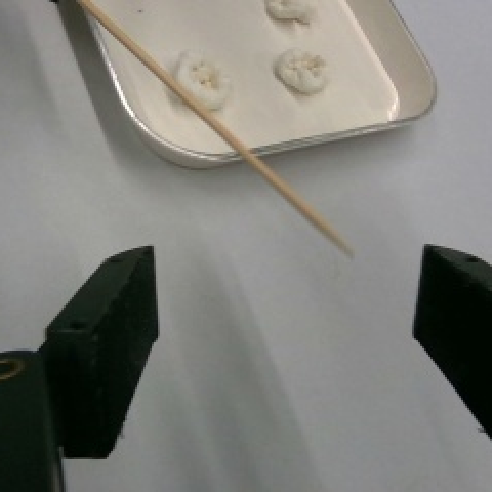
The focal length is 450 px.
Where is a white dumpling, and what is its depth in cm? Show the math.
Location: (201, 76)
Edges: (181, 59), (225, 99)
Span in the image = √((225 - 181)² + (99 - 59)²) = 59 px
Actual span ≈ 2.2 cm
Depth = focal length · actual span / span in the image = 450 · 2.2 / 59 = 16.8 cm
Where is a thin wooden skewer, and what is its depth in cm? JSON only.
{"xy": [271, 179], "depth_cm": 16.8}
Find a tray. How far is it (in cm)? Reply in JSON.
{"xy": [376, 97], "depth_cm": 21.6}
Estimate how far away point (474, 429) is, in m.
0.168
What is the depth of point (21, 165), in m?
0.146
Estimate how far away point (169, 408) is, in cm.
13.3
